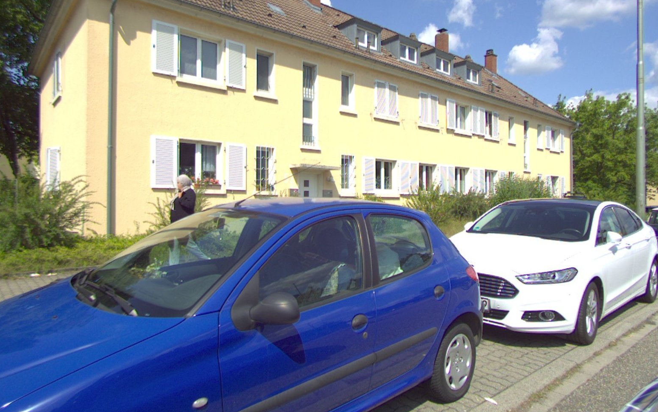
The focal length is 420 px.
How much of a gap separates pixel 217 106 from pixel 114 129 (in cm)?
293

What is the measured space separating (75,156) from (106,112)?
1662 millimetres

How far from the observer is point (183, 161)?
44.5 ft

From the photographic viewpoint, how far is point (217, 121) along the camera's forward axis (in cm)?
1189

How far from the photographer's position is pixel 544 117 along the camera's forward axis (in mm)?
25911

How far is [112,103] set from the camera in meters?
9.94

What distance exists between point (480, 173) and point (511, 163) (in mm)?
3229

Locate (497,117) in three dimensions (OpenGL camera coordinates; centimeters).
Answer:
(865, 436, -2232)

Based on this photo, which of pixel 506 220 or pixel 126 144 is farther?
pixel 126 144

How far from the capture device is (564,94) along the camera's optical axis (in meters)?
36.0

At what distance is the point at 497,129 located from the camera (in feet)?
73.3

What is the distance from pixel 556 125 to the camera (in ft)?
89.3

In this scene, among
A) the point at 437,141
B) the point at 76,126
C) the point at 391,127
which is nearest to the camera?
the point at 76,126

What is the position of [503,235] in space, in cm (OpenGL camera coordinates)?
(210, -34, -529)

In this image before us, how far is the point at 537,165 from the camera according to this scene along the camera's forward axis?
25.3m

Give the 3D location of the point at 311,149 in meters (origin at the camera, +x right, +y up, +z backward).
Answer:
(-0.59, 1.82, -14.14)

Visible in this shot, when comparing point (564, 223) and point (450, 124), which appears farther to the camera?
point (450, 124)

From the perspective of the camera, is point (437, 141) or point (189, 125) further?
point (437, 141)

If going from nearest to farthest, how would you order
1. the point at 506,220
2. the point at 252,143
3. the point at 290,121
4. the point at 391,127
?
the point at 506,220 < the point at 252,143 < the point at 290,121 < the point at 391,127

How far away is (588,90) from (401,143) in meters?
29.8

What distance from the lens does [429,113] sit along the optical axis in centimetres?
1842

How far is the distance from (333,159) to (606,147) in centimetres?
2620

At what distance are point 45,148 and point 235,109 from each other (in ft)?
20.4
